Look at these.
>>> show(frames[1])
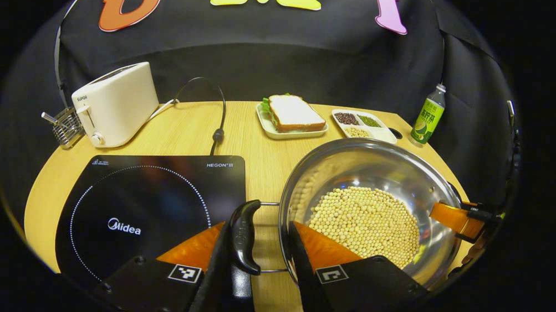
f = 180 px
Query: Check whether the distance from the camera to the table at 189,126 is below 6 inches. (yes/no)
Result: no
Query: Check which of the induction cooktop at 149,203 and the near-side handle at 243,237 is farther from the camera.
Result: the induction cooktop
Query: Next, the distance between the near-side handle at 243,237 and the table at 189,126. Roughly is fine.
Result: around 13 inches
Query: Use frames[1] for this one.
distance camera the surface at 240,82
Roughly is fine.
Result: around 21 inches
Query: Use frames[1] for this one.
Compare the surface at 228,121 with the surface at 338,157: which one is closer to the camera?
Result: the surface at 338,157
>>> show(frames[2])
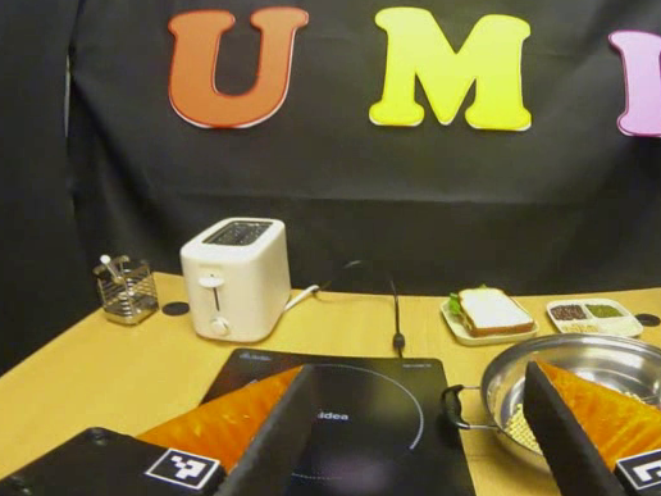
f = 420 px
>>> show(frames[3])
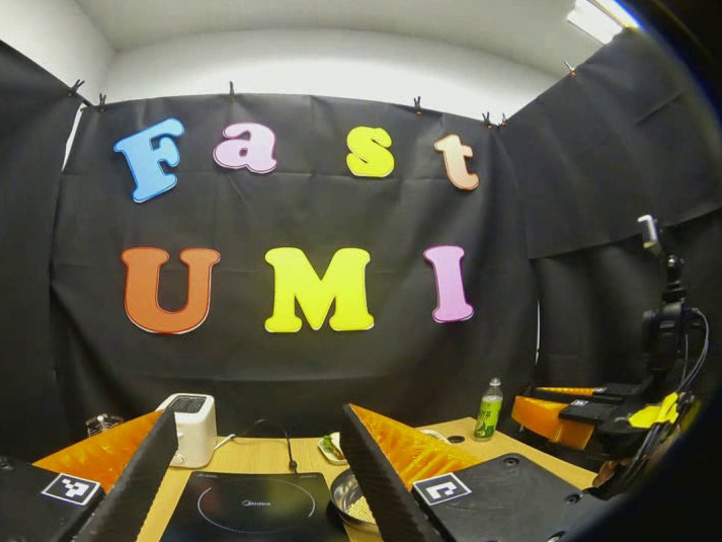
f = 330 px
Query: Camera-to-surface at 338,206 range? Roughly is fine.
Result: around 46 inches
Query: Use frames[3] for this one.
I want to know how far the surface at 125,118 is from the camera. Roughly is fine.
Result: around 39 inches
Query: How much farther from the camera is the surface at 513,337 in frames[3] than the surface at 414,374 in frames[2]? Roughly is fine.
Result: 27 inches
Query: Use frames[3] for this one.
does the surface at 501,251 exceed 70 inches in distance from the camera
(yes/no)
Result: no
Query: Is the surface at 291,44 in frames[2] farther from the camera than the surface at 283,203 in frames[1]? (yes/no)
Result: yes
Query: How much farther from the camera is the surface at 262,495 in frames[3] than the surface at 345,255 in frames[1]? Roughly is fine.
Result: 14 inches
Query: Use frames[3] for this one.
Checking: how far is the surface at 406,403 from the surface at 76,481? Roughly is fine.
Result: around 44 inches
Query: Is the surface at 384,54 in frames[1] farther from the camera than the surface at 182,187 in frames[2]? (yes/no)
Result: no
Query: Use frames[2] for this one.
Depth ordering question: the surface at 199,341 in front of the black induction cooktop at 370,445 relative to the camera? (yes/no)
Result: no
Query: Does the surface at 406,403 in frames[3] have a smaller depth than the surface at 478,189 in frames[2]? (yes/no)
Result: no
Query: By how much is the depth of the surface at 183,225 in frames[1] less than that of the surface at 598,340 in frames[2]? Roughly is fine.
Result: 11 inches
